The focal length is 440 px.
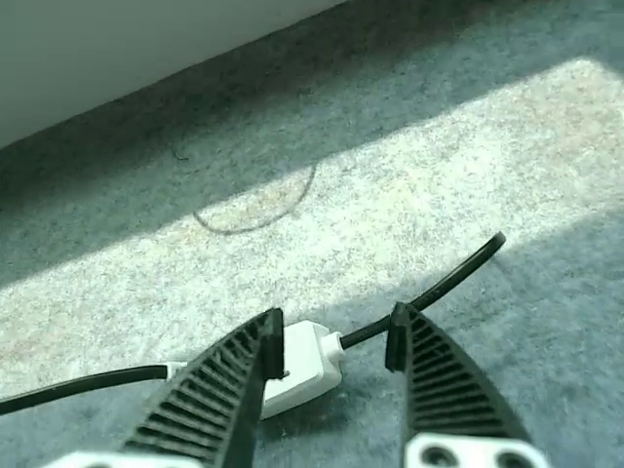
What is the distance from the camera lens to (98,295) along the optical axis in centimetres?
27.8

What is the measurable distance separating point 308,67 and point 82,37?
183 millimetres

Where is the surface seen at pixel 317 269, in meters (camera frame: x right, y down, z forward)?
(-0.003, 0.019, 0.243)

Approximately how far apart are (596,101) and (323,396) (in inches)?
8.73

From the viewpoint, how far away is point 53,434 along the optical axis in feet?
0.767

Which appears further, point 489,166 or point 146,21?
point 146,21

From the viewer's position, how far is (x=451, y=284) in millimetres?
206

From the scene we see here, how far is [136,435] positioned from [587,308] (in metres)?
0.189

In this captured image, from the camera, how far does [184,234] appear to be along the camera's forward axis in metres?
0.286

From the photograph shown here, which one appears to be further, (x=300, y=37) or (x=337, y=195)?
(x=300, y=37)

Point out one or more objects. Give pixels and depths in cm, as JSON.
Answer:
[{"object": "socket", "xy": [304, 367], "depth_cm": 18.3}]

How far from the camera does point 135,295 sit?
0.883 feet

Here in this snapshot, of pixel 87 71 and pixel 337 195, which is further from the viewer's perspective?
pixel 87 71

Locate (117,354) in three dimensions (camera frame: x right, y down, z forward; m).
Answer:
(-0.116, 0.068, 0.250)

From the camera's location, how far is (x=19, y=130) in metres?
0.399

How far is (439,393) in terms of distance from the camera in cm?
9.1

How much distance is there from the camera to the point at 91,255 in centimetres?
29.9

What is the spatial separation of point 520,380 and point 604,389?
0.031 m
